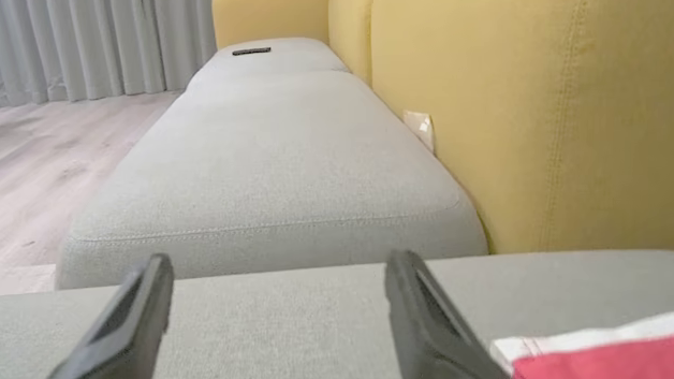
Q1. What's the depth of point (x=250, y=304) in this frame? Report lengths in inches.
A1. Somewhere near 15.6 in.

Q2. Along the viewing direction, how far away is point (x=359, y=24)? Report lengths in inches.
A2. Somewhere near 67.0 in.

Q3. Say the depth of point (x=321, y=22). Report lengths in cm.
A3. Depth: 276.8 cm.

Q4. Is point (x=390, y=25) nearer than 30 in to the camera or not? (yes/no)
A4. no

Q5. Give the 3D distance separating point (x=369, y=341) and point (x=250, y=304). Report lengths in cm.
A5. Estimated: 10.1 cm.

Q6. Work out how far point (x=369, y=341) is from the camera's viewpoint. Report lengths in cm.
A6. 34.4 cm or so.

